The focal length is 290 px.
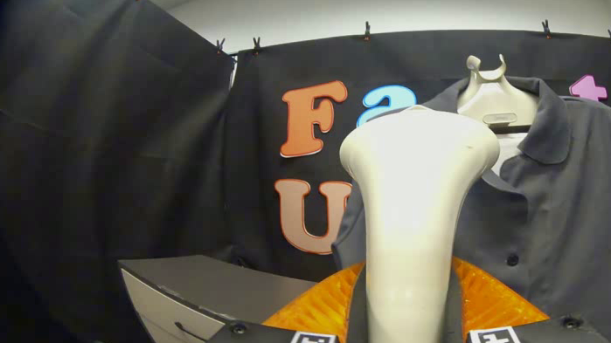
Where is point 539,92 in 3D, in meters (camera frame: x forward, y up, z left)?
(0.284, 0.124, -0.318)

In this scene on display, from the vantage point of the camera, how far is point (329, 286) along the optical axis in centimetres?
11.5

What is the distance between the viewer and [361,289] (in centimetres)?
11.0

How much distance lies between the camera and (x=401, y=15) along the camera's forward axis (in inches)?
63.68

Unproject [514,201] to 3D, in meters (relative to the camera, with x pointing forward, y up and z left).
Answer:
(0.265, -0.047, -0.235)

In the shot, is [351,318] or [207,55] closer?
[351,318]

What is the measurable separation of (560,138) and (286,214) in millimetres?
964

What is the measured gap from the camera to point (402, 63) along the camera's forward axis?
1045 millimetres

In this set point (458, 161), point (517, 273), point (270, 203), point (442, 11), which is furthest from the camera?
point (442, 11)

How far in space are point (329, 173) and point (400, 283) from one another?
0.961 meters

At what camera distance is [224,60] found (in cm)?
134.0

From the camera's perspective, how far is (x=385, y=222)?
0.120 meters

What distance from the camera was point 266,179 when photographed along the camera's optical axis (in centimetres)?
117.1

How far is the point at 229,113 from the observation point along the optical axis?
1.305 meters

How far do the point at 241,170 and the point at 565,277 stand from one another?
3.859 feet

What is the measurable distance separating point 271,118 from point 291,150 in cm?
19.8

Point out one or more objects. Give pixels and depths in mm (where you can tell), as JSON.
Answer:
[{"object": "dark button-up shirt", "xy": [582, 209], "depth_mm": 225}, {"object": "garment steamer", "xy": [412, 191], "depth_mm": 119}, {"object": "hanger", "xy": [490, 94]}]

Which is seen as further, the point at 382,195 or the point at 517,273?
the point at 517,273
